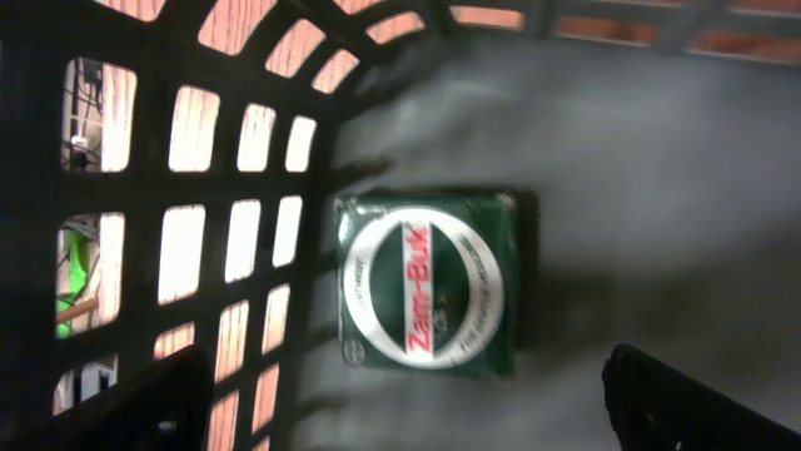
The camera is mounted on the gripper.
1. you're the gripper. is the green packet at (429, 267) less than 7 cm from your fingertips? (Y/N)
Y
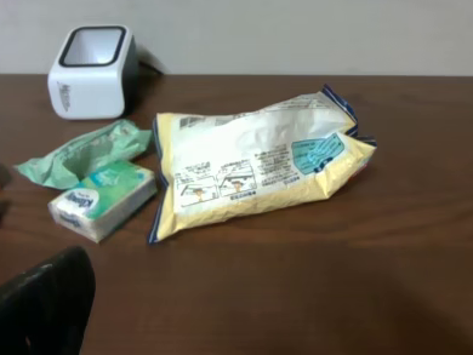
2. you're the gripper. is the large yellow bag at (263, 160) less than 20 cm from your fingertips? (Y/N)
N
